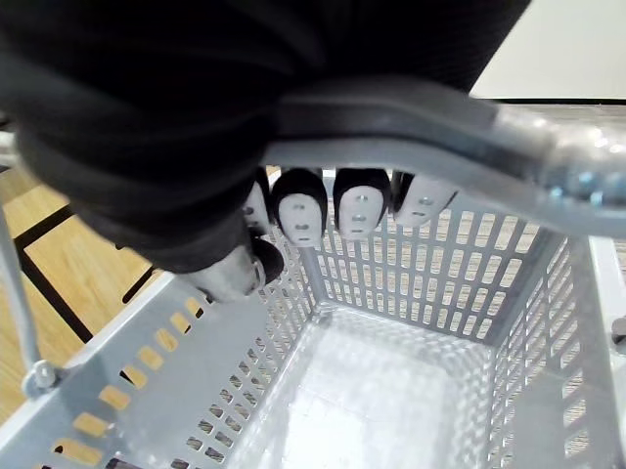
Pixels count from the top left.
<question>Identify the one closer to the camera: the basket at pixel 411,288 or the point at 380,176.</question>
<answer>Going with the point at 380,176.</answer>
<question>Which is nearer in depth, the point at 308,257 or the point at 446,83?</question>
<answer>It's the point at 446,83.</answer>
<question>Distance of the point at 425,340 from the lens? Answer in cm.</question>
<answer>The camera is 33.7 cm from the point at 425,340.</answer>
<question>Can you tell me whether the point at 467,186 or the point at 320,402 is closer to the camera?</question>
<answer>That would be the point at 467,186.</answer>
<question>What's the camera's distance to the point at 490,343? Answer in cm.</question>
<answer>Looks like 31.1 cm.</answer>
